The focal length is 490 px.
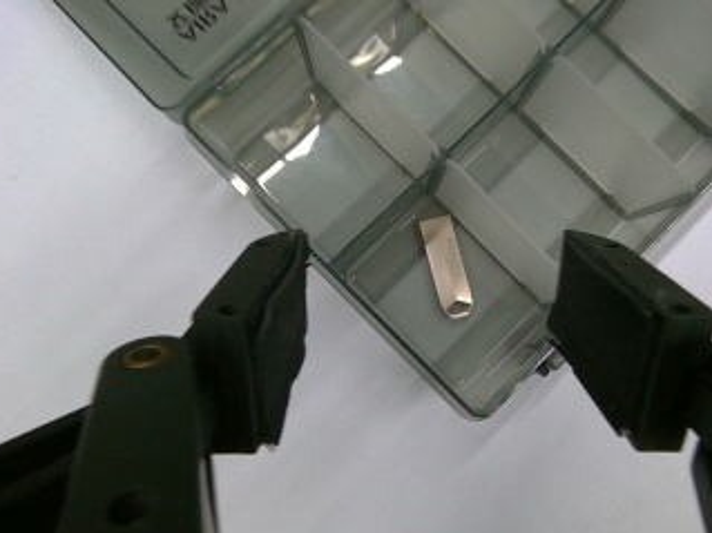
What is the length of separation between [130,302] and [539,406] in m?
0.16

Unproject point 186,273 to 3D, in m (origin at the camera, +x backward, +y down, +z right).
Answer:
(-0.188, 0.003, -0.063)

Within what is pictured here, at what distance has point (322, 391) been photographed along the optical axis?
18.0cm

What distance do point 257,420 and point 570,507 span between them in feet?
0.49

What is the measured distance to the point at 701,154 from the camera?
7.12 inches

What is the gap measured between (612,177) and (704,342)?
0.13 metres

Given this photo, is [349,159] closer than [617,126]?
No

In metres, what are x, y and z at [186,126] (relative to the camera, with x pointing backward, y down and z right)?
(-0.151, -0.042, -0.051)

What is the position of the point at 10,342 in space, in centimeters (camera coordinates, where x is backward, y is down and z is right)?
(-18.7, 2.8, -12.5)

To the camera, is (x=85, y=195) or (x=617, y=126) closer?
(x=617, y=126)

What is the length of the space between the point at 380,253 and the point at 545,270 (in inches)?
2.44

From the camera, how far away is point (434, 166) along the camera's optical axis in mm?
148

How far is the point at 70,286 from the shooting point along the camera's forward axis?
0.19m

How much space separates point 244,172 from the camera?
0.605ft

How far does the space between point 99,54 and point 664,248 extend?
0.23 meters

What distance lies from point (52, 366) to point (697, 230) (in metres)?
0.25

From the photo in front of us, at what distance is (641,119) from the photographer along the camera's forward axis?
0.18 m

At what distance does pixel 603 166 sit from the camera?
0.17 metres

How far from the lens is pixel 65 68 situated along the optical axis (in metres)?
0.20

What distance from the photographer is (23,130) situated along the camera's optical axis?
0.646 feet
